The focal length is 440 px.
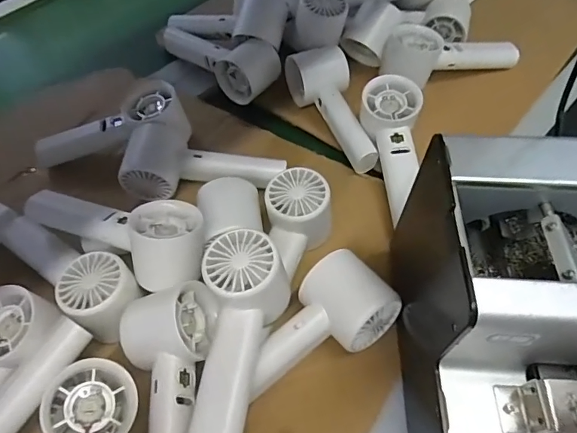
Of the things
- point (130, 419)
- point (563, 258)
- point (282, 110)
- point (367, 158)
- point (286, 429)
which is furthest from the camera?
point (282, 110)

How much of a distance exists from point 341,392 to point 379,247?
0.429 ft

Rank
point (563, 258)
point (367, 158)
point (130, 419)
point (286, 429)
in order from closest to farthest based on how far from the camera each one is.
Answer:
point (563, 258)
point (130, 419)
point (286, 429)
point (367, 158)

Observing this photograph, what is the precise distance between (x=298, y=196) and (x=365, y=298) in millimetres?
105

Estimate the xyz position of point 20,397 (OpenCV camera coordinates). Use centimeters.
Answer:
(-17.6, 11.9, 28.2)

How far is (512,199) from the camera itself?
0.281 m

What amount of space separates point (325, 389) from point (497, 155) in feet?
0.655

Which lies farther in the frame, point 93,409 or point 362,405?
point 362,405

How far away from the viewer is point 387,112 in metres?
0.443

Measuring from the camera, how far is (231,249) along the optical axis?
31.1 centimetres

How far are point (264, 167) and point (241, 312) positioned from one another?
6.52 inches

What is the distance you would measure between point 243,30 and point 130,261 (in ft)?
0.990

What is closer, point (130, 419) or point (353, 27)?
point (130, 419)

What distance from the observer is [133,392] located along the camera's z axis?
0.290 m

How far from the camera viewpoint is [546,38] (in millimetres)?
670

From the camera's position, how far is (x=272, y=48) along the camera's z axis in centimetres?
50.3

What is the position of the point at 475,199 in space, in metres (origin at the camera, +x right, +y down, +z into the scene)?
(0.119, -0.011, 0.291)

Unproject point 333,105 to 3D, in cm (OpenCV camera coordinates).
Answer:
(4.7, -11.6, 46.8)

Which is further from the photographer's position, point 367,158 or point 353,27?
point 353,27

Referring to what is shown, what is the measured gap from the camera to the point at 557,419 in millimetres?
229

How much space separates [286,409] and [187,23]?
46.0 cm

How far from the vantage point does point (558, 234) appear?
0.836 feet

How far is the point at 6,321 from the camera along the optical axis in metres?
0.322
